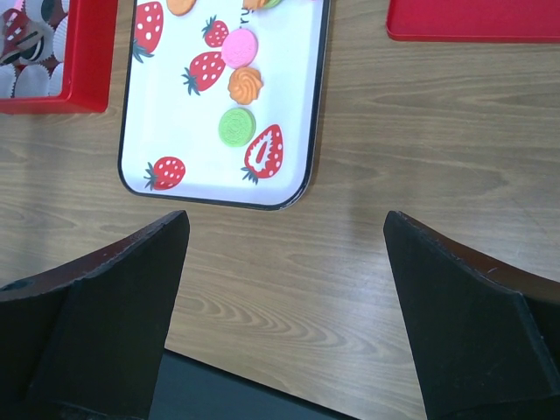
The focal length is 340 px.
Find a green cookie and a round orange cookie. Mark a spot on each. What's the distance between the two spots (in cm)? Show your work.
Green cookie: pixel (238, 126), depth ≈ 38.0 cm
Round orange cookie: pixel (246, 83), depth ≈ 37.7 cm
Difference across the image ≈ 4.8 cm
Depth difference = 38.0 - 37.7 = 0.3 cm
Total distance = √(difference across the image² + depth difference²) = √(4.8² + 0.3²) = 4.8 cm
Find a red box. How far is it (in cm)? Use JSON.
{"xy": [92, 17], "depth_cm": 42.9}
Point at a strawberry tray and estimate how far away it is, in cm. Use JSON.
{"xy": [219, 130], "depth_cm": 39.0}
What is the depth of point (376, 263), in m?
0.323
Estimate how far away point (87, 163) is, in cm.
48.8
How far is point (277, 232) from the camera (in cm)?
36.9
